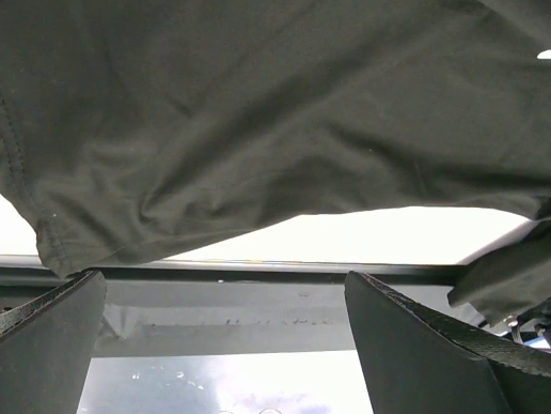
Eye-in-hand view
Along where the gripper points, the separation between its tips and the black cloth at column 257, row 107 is 8.5 centimetres.
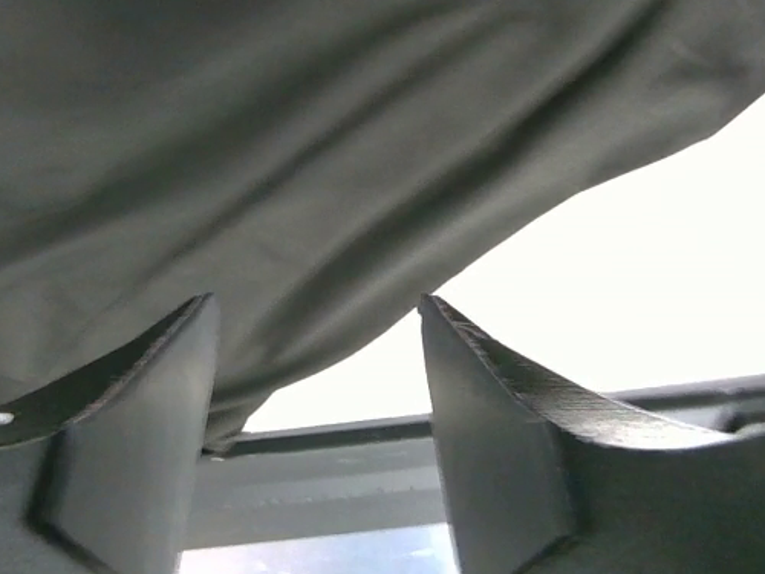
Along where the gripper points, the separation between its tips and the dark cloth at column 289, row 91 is 5.8 centimetres.
